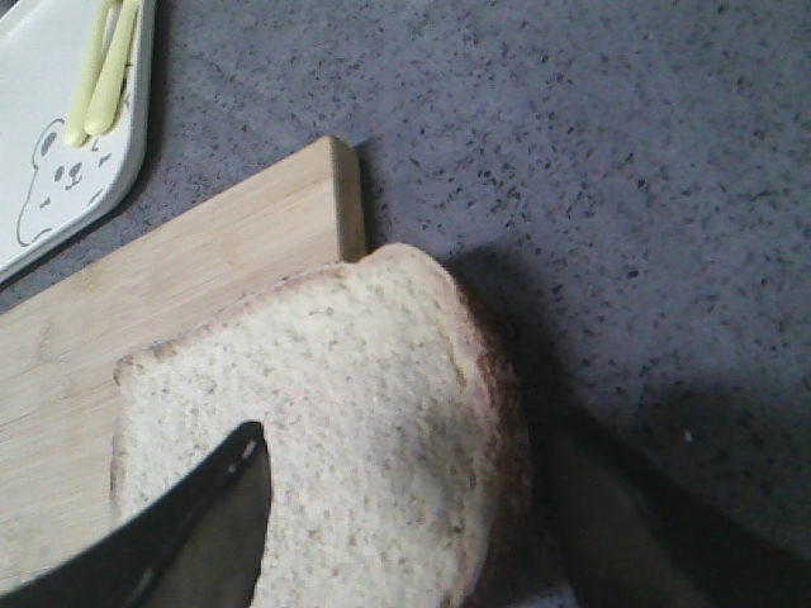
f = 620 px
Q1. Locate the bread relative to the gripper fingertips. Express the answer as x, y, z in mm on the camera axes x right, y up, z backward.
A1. (-13, 12, -48)

